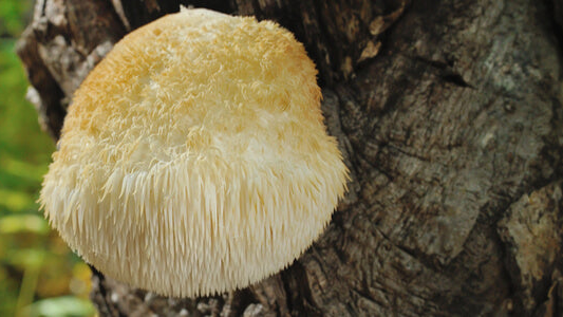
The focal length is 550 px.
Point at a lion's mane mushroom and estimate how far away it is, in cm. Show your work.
Pixel: (195, 157)
Opposite edges: (75, 250), (312, 64)
Apparent size = sqrt((312 - 75)**2 + (250 - 64)**2) = 301 px
Actual size ~ 13.5 cm
Distance from the camera = focal length * actual size / apparent size = 550 * 13.5 / 301 = 24.7 cm
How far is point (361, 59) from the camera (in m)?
0.275
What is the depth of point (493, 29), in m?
0.263
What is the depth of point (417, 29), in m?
0.267
